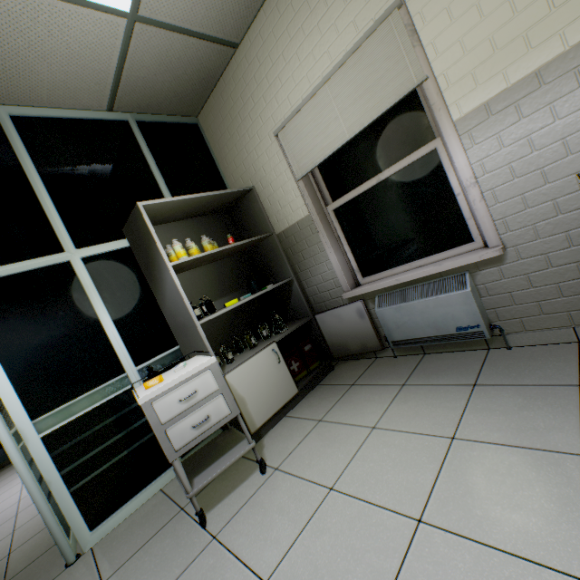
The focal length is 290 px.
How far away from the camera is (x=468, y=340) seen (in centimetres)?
217

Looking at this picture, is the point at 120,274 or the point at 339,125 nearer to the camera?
the point at 339,125

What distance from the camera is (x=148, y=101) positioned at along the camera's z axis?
9.52ft

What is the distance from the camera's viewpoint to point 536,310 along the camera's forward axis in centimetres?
194

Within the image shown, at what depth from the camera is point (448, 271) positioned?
7.29 ft

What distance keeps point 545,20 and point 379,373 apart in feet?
8.07

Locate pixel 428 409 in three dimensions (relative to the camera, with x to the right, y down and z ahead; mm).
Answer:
(884, 762, 1854)

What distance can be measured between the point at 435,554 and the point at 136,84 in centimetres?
379

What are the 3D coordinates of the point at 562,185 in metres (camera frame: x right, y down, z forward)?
(1.55, -0.60, 1.65)

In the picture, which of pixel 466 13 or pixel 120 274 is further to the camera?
pixel 120 274

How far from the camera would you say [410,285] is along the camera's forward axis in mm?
2447

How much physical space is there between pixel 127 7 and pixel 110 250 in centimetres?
176

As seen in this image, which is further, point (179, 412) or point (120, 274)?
point (120, 274)

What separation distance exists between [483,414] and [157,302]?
263cm

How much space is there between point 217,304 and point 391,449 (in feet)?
6.70

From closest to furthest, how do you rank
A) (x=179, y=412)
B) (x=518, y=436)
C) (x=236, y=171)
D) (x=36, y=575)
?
(x=518, y=436), (x=179, y=412), (x=36, y=575), (x=236, y=171)

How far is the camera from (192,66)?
107 inches

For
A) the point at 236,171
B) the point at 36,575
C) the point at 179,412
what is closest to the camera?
the point at 179,412

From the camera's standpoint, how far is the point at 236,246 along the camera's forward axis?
2787mm

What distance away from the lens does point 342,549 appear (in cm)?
124

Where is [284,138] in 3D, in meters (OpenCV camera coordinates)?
(-0.06, -1.42, 2.71)

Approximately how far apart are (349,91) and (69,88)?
2.28m

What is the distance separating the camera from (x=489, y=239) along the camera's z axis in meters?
1.95
